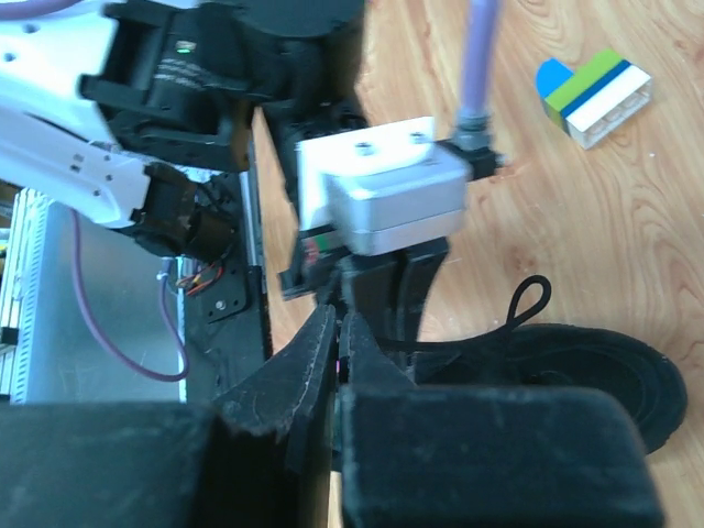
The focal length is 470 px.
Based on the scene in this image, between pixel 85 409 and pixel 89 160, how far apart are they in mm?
450

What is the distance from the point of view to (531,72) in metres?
0.451

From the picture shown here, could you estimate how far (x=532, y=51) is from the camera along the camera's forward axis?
45.7 centimetres

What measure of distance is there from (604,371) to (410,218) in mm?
215

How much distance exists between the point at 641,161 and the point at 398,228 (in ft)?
1.057

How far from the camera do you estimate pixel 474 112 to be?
15.7cm

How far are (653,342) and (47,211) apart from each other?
953 mm

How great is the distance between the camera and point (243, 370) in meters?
0.523

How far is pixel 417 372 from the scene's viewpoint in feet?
1.109

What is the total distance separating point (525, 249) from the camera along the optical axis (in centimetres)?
40.6

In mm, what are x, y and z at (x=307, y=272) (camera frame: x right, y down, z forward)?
(-20, 4, 213)

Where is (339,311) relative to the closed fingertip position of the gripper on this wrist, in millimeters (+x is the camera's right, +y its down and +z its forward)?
(-3, 7, 95)

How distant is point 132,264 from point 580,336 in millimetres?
602

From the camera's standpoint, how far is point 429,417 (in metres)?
0.033

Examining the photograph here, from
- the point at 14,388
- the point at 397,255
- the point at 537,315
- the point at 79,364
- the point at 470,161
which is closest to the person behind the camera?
the point at 470,161

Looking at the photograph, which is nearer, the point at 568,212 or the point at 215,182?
the point at 568,212

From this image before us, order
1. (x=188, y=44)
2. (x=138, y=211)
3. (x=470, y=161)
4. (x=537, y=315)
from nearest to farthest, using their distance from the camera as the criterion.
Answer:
(x=470, y=161), (x=188, y=44), (x=537, y=315), (x=138, y=211)

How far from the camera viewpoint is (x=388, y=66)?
54.8 cm

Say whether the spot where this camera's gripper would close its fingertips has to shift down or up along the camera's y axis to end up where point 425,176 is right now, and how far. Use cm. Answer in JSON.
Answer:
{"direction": "up", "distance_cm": 4.5}

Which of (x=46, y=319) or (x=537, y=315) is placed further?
(x=46, y=319)

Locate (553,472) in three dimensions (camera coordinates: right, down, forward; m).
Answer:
(0.013, 0.014, 0.030)

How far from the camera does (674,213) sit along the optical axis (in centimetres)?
35.4

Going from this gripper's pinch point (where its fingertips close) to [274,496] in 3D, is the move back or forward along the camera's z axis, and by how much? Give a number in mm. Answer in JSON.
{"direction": "back", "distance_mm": 92}

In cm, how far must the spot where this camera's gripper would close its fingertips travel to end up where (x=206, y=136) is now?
14.8

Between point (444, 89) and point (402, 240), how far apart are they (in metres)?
0.392

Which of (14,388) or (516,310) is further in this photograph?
(14,388)

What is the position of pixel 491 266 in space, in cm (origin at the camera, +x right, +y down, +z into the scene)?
(12.4, 0.2, 41.7)
